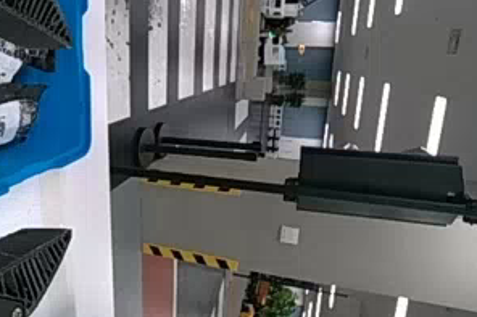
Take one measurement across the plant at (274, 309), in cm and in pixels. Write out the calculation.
Actual span ≈ 78.3 cm
Edge pixels: (265, 307), (291, 313)
Apparent span = √((291 - 265)² + (313 - 307)²) = 27 px
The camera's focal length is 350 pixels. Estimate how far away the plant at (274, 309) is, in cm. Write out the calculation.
Distance from the camera = focal length × actual span / apparent span = 350 × 78.3 / 27 = 1015.0 cm
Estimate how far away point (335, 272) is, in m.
2.484
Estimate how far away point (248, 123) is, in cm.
909.9
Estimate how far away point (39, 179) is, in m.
0.523
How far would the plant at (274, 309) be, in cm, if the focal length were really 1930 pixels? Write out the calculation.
Distance from the camera = focal length × actual span / apparent span = 1930 × 78.3 / 27 = 5597.0 cm
